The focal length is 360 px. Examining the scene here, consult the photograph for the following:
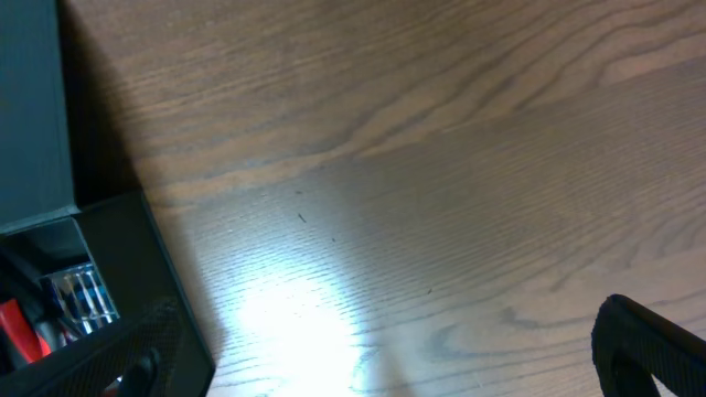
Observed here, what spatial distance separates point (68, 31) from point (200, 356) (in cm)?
28.6

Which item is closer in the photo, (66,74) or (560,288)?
(66,74)

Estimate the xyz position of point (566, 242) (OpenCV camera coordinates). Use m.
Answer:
(0.207, 0.043, 0.339)

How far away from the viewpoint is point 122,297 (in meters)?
0.243

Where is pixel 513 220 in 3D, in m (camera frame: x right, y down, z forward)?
(0.151, 0.021, 0.330)

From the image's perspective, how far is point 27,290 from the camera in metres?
0.294

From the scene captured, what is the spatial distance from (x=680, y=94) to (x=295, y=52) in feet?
1.127

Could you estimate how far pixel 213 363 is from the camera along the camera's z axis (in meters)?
0.334

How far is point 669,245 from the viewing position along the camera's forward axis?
34.9 centimetres

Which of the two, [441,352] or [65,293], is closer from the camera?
[65,293]

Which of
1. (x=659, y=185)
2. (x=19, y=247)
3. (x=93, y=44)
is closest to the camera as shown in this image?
(x=93, y=44)

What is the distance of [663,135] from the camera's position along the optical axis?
326 mm

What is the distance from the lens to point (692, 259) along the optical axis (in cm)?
35.5

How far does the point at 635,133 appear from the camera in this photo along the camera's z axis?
323 mm

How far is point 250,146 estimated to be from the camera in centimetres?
29.8

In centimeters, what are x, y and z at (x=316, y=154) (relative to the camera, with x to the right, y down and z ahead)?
(-2.8, -3.5, 30.3)

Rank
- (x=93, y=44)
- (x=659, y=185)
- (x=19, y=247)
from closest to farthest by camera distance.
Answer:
(x=93, y=44)
(x=19, y=247)
(x=659, y=185)

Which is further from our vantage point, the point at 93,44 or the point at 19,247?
the point at 19,247

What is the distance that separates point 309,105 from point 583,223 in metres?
0.277

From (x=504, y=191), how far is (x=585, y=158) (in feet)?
0.263

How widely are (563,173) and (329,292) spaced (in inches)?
9.45

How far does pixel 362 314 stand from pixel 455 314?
90 millimetres

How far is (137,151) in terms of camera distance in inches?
11.46
